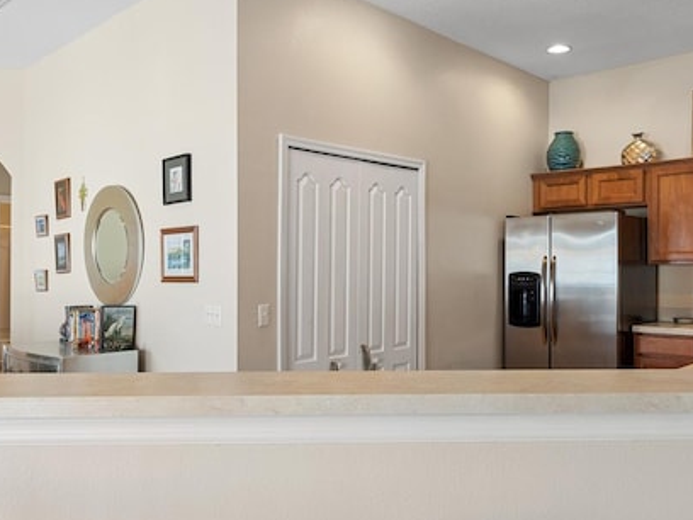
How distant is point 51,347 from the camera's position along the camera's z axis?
13.2 ft

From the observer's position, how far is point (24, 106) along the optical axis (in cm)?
527

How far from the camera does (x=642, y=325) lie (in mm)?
4548

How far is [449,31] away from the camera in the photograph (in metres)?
4.40

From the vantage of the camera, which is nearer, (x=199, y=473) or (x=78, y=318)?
(x=199, y=473)

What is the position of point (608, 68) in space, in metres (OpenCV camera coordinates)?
(2.03, -1.47, 5.17)

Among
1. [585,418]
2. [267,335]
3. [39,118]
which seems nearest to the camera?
[585,418]

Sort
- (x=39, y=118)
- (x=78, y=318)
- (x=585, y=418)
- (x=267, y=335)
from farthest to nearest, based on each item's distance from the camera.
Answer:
(x=39, y=118), (x=78, y=318), (x=267, y=335), (x=585, y=418)

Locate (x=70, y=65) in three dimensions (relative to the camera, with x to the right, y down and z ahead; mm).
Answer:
(-1906, -1339, 4688)

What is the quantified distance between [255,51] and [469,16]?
1.50 m

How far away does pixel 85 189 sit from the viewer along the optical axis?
4486mm

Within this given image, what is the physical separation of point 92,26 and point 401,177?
7.26 ft

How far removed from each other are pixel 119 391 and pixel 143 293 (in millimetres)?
2705

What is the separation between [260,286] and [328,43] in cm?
142

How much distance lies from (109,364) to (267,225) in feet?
4.05

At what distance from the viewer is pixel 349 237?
12.7ft

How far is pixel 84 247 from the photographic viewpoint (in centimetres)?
446

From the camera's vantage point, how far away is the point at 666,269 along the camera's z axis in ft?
16.3

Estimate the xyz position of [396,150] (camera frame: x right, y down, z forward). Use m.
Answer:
(0.31, -0.67, 4.13)

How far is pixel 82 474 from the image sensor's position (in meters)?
1.32

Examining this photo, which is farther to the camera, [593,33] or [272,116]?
[593,33]

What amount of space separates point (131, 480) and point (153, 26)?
10.4 feet
